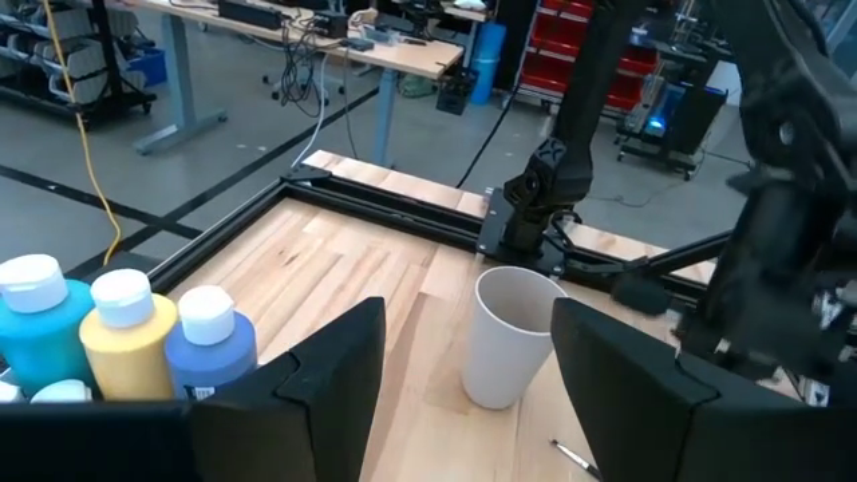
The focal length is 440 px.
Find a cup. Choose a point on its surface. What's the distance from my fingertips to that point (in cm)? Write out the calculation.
Where the fingertips would meet: pixel (472, 320), depth ~ 11.0 cm
Cup: pixel (510, 342), depth ~ 34.5 cm
Forward = object depth - fingertip depth = 34.5 - 11.0 = 23.5 cm
Right of the fingertips ~ 5.3 cm
Down from the fingertips ~ 5.8 cm
Straight-line distance = sqrt(forward**2 + right**2 + down**2) = sqrt(23.5**2 + 5.3**2 + 5.8**2) = 24.8 cm
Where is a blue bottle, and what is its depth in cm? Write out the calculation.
Position in the image: (46, 300)
Edges: (46, 255), (46, 384)
Size in the image = 384 - 255 = 129 px
Real size ~ 7.6 cm
Distance = focal length * real size / size in the image = 440 * 7.6 / 129 = 25.9 cm
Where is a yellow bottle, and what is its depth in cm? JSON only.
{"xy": [126, 327], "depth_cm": 24.3}
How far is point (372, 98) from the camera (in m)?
3.670
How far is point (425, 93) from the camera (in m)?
3.851
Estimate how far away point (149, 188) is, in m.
2.039
